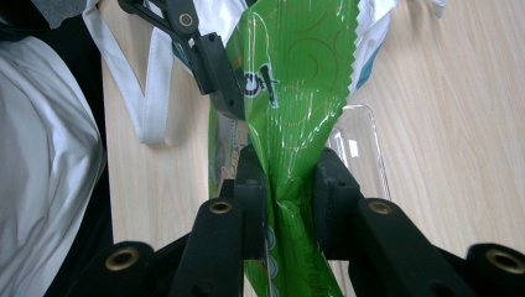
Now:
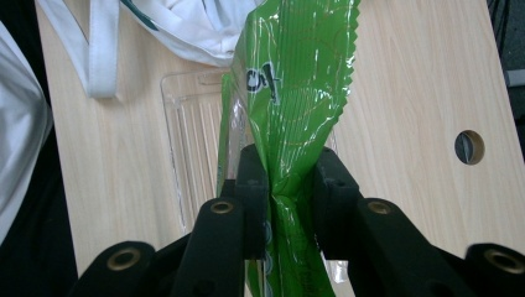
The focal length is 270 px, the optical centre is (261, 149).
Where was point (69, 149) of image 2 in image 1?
[119, 191]
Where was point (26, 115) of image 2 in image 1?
[84, 157]
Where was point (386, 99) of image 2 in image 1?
[441, 141]
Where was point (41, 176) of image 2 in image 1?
[92, 214]
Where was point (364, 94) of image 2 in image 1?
[415, 136]
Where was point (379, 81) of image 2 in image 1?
[431, 121]
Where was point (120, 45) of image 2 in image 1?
[171, 93]
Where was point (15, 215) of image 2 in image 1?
[67, 252]
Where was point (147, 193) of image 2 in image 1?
hidden
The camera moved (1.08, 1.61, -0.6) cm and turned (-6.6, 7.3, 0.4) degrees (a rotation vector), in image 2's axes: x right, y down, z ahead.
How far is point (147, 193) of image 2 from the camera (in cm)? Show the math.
Match in image 1: hidden, so can't triangulate
Depth ≈ 30.3 cm
